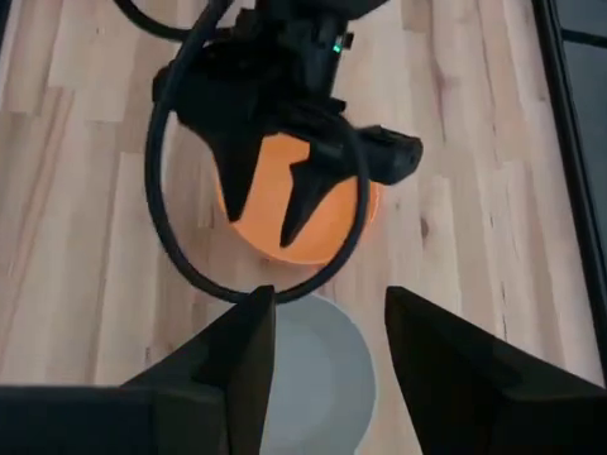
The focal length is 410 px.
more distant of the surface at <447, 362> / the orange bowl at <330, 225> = The orange bowl at <330, 225>
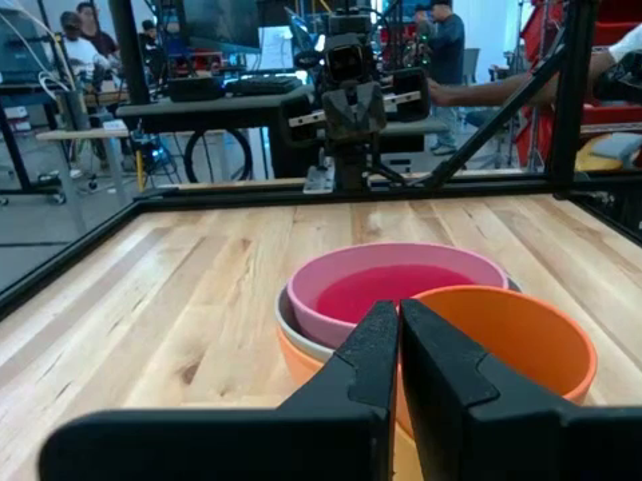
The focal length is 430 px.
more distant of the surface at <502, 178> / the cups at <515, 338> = The surface at <502, 178>
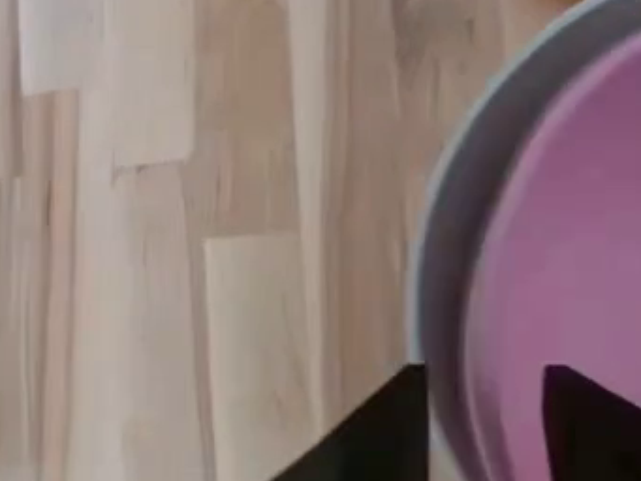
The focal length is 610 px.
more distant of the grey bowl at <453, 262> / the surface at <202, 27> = The surface at <202, 27>
